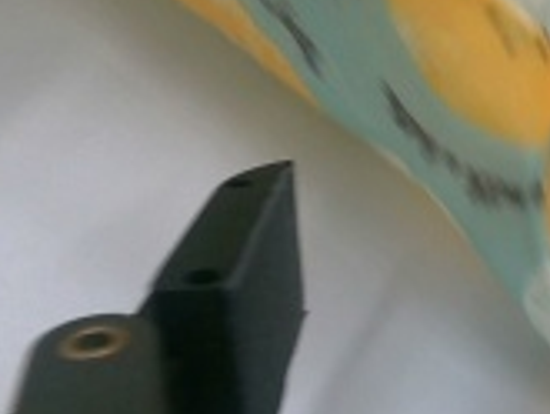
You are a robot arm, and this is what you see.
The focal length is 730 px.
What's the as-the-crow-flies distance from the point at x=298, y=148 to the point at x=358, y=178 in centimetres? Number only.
1.8
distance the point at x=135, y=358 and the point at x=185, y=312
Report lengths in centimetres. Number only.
0.9
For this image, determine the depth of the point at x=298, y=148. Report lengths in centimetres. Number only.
19.3
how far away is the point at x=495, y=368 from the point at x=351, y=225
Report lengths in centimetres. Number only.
5.0
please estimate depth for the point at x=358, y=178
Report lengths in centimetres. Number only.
19.0
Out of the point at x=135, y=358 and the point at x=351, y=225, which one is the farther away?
point at x=351, y=225
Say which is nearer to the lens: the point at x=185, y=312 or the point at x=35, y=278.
point at x=185, y=312
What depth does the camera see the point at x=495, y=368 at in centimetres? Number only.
16.2
